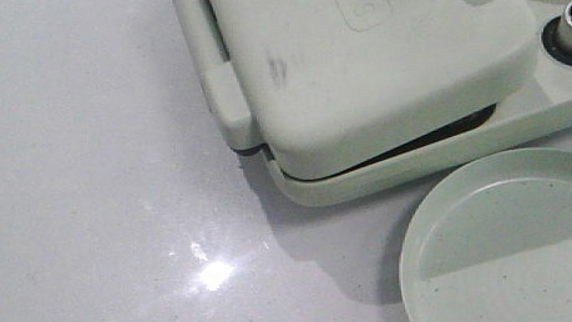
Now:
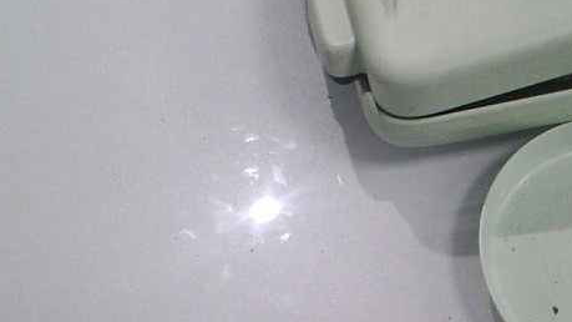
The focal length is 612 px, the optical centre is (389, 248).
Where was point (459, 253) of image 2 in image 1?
[385, 302]
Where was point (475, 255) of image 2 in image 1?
[400, 301]
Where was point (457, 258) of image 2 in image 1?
[384, 307]
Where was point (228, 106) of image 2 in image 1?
[140, 189]
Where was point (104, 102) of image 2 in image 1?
[11, 202]
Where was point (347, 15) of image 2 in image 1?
[240, 91]
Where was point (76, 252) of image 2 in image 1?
out of view
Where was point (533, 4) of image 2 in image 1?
[414, 61]
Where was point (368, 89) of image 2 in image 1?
[272, 157]
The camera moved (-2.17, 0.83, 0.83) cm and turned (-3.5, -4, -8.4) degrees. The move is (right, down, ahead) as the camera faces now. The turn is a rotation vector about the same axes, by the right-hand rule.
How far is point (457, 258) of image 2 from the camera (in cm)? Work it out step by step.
Match in image 1: (384, 307)
Lens distortion: small
Without the rotation = (384, 307) rotated by (3.5, 4, 8.4) degrees = (421, 271)
Shift in x = 421 - 457 = -36 px
Pixels from centre = 421 - 389 = 32 px
Depth = (focal length × move right - pixels from centre × move ahead) / shift = (612 × (-2.17) - 32 × 0.83) / (-36) = (-1328.04 - 26.56) / (-36) = -1354.6 / (-36) = 37.6 cm
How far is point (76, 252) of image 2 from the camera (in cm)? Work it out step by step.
Match in image 1: out of view, so can't triangulate
Depth ≈ 38.2 cm
